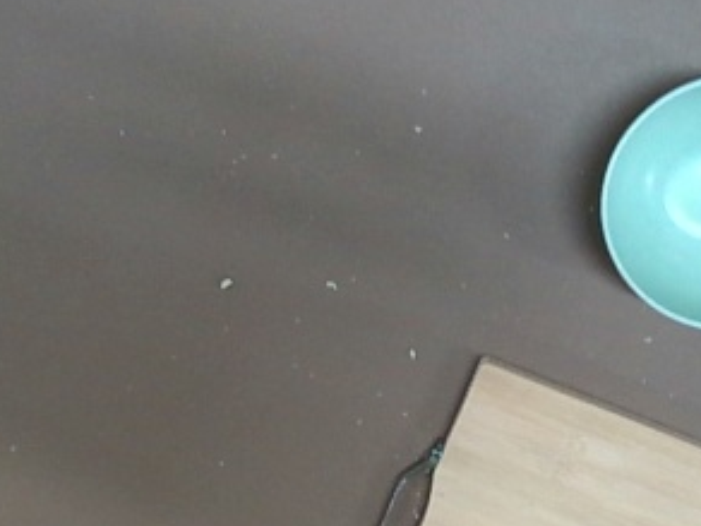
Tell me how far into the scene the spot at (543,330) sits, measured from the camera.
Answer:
That's 55.3 cm.
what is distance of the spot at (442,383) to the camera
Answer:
It's roughly 57.0 cm from the lens.
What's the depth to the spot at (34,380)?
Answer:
Its depth is about 61.7 cm.
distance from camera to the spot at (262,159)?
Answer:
It's 56.1 cm away.
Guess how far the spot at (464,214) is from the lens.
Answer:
It's 54.8 cm away.
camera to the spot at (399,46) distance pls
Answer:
The spot at (399,46) sits about 53.5 cm away.
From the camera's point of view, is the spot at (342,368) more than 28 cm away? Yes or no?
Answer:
yes
